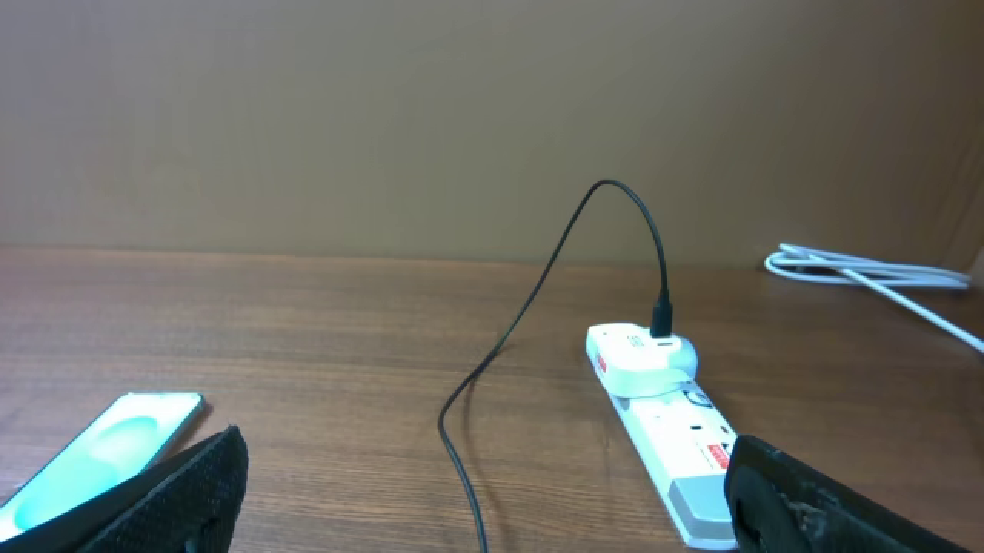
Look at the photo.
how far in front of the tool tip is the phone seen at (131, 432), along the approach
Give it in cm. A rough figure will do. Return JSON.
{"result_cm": 20}
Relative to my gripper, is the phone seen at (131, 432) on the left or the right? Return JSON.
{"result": "left"}
